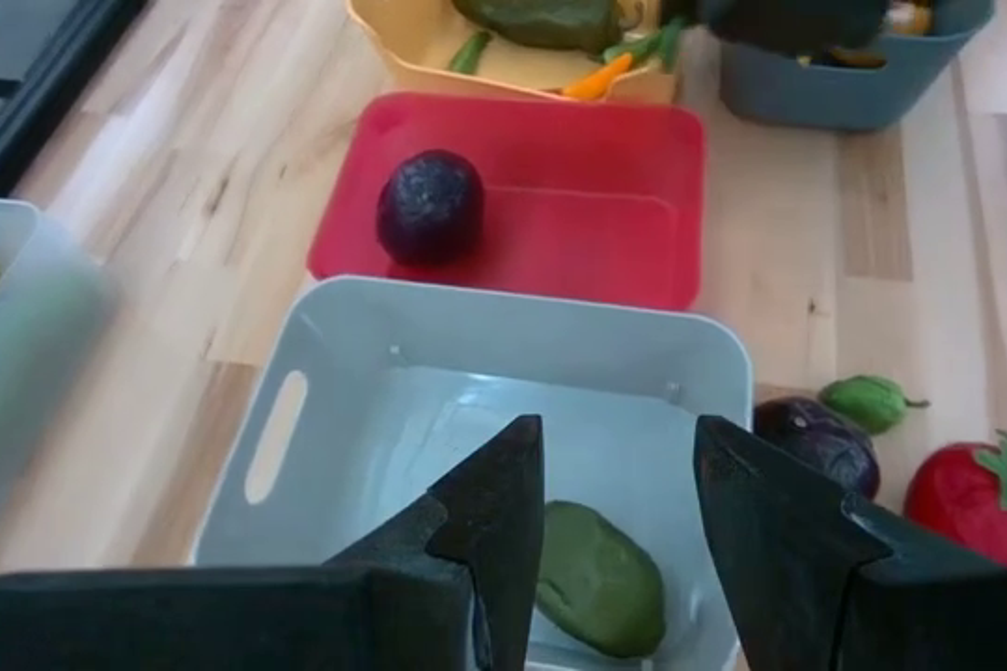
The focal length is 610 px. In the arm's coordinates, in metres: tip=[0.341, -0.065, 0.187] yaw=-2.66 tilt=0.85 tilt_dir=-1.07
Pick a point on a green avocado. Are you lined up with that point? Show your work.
Green avocado: at (601, 588)
Where the gripper would land if lowered vertically: (600, 568)
Gap right in the picture ≈ 0.000 m
Gap up in the picture ≈ -0.007 m
Picture right, in the arm's axes = (cos(yaw), sin(yaw)) = (cos(-2.66), sin(-2.66)) = (-0.886, -0.463)
Picture up, in the arm's axes = (-sin(yaw), cos(yaw)) = (0.463, -0.886)
Move = gap right × picture right + gap up × picture up = 0.000 × (-0.886, -0.463) + (-0.007) × (0.463, -0.886) = (-0.003, 0.006) m
Goal = tip + move = (0.341, -0.065) + (-0.003, 0.006) = (0.338, -0.059) m
Distance to move = √((-0.003)² + 0.006²) = 0.007 m
Lined up (within 0.02 m)? 0.007 < 0.02, so yes
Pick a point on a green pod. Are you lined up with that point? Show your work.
Green pod: at (866, 399)
Where the gripper would land if lowered vertically: (600, 568)
Gap right in the picture ≈ 0.132 m
Gap up in the picture ≈ 0.079 m
Picture right, in the arm's axes = (cos(yaw), sin(yaw)) = (cos(-2.66), sin(-2.66)) = (-0.886, -0.463)
Picture up, in the arm's axes = (-sin(yaw), cos(yaw)) = (0.463, -0.886)
Move = gap right × picture right + gap up × picture up = 0.132 × (-0.886, -0.463) + 0.079 × (0.463, -0.886) = (-0.080, -0.131) m
Goal = tip + move = (0.341, -0.065) + (-0.080, -0.131) = (0.261, -0.196) m
Distance to move = √((-0.080)² + (-0.131)²) = 0.153 m
Lined up (within 0.02 m)? 0.153 ≥ 0.02, so no
